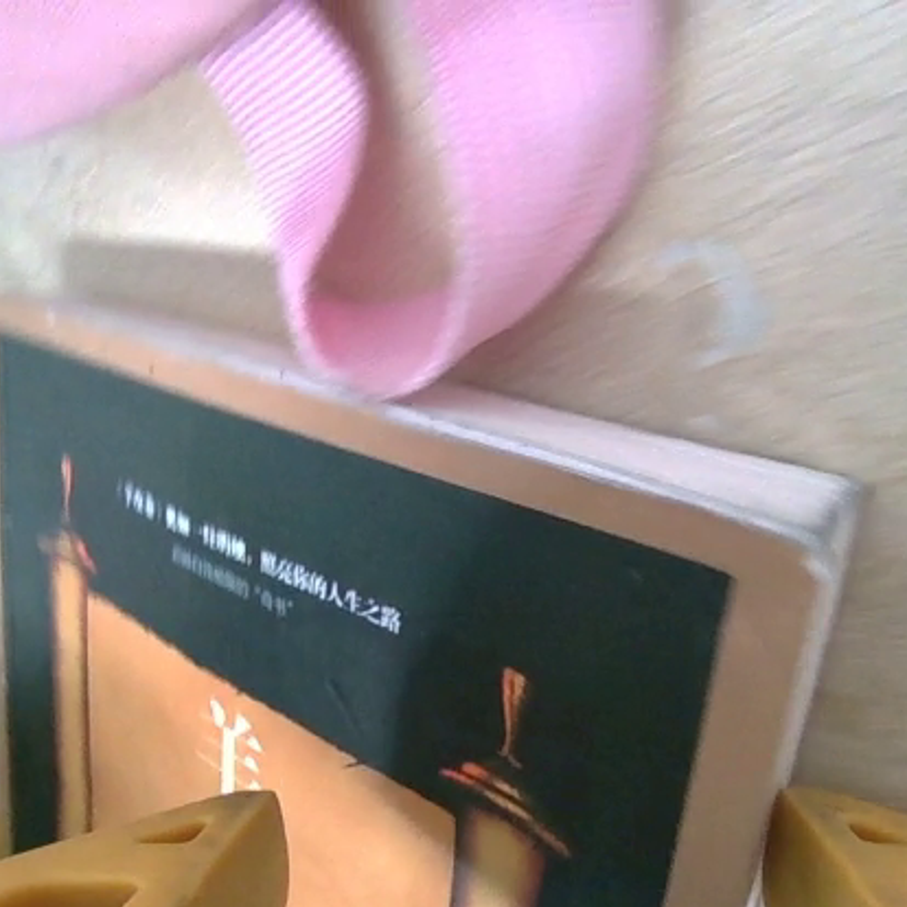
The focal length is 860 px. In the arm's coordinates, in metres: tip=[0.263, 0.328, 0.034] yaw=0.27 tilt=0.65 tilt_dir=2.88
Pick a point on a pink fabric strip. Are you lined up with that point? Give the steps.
Pink fabric strip: at (542, 82)
Spot straight below the gripper: (538, 848)
Offset right in the picture ~ -0.001 m
Offset up in the picture ~ 0.080 m
Picture right, in the arm's axes = (cos(yaw), sin(yaw)) = (cos(0.27), sin(0.27)) = (0.964, 0.267)
Picture up, in the arm's axes = (-sin(yaw), cos(yaw)) = (-0.267, 0.964)
Move = offset right * picture right + offset up * picture up = -0.001 * (0.964, 0.267) + 0.080 * (-0.267, 0.964) = (-0.022, 0.077) m
Goal = tip + move = (0.263, 0.328) + (-0.022, 0.077) = (0.241, 0.405) m
Length of the move = sqrt((-0.022)**2 + 0.077**2) = 0.080 m
Lined up (within 0.02 m)? 0.080 >= 0.02, so no
